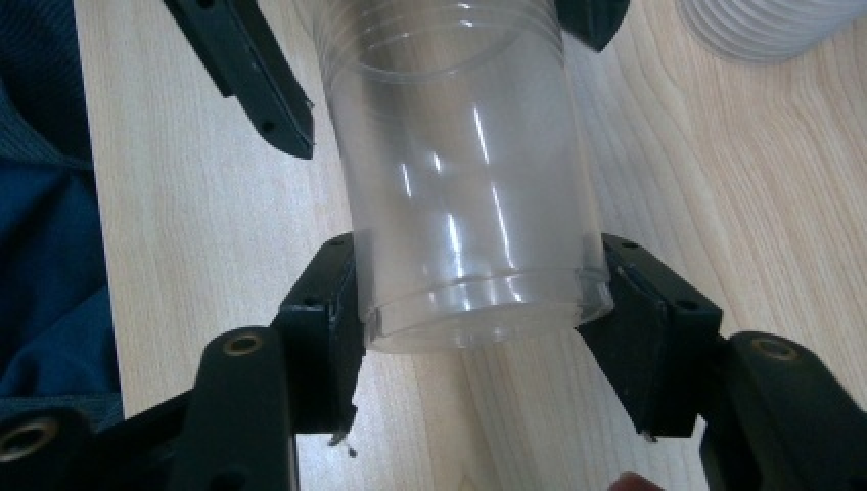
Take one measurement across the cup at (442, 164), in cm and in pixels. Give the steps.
Physical span ≈ 4.5 cm
Opposite edges: (345, 182), (577, 139)
Span in pixels = √((577 − 345)² + (182 − 139)²) = 236 px
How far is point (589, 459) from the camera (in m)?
0.17
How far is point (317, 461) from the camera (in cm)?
17.3
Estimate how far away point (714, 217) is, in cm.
18.8
